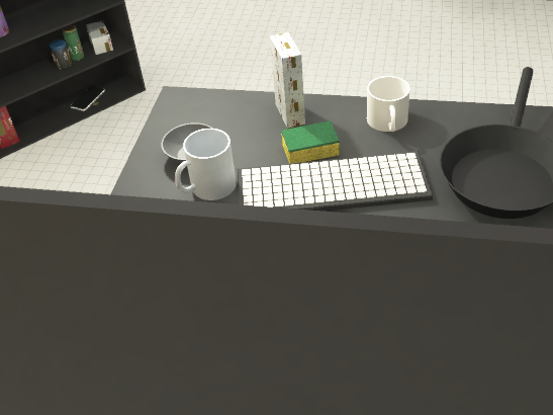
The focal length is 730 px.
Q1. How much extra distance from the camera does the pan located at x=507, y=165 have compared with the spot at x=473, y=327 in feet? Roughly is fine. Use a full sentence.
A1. The pan located at x=507, y=165 sits deeper in the scene than the spot at x=473, y=327, by 2 feet.

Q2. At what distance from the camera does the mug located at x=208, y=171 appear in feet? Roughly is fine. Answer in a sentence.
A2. The distance between the camera and the mug located at x=208, y=171 comes out to 4 feet.

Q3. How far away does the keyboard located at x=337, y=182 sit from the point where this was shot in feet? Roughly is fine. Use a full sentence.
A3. The camera is separated from the keyboard located at x=337, y=182 by 5 feet.

